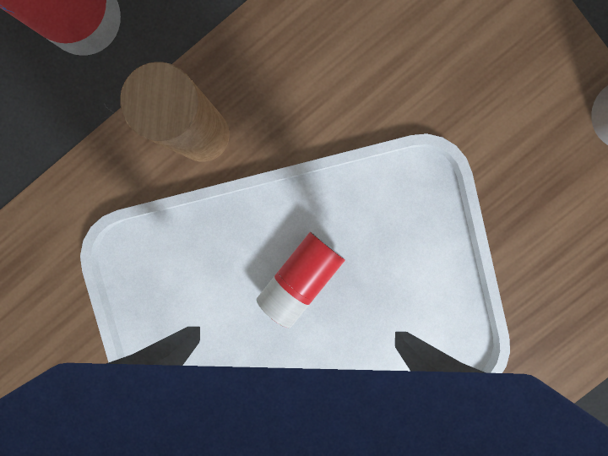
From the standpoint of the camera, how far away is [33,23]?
17.0cm

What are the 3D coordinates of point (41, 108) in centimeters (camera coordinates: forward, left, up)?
(20.6, 16.0, 7.3)

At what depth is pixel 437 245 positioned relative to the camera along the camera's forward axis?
207 mm

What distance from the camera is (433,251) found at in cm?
20.7

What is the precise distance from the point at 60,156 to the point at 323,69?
17.0cm

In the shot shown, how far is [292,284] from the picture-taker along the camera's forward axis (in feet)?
0.597

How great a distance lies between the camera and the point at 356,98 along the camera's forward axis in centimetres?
20.5

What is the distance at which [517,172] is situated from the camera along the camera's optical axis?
0.682 ft

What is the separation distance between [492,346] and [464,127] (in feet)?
0.449

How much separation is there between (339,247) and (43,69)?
210 millimetres

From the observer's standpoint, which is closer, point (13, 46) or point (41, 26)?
point (41, 26)

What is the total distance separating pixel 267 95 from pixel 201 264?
11.1 cm

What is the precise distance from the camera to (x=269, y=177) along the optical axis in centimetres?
19.7

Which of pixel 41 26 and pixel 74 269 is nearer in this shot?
pixel 41 26

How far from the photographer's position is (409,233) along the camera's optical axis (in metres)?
0.206

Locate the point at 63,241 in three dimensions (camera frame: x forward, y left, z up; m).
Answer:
(0.209, 0.149, -0.008)
